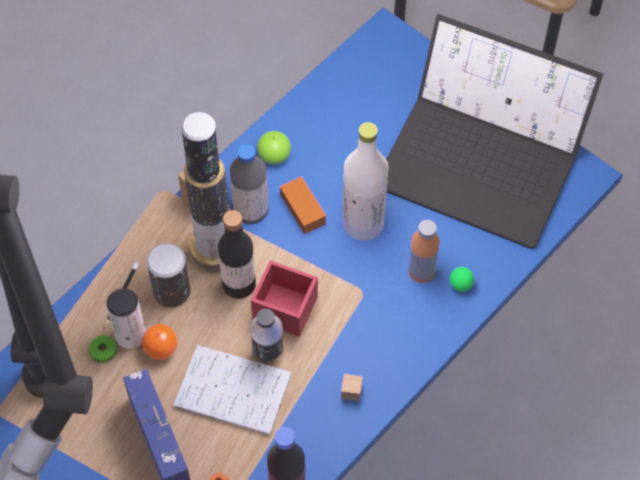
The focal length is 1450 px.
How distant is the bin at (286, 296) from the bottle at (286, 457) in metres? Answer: approx 0.41 metres
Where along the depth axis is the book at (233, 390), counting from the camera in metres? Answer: Maybe 2.46 metres.
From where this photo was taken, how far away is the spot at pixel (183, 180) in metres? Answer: Around 2.57 metres.
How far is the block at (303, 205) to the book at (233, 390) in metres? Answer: Looks like 0.37 metres.
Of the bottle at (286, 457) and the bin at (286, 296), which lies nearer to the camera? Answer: The bottle is the nearer one.
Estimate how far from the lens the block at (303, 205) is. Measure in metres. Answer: It's 2.62 metres away.
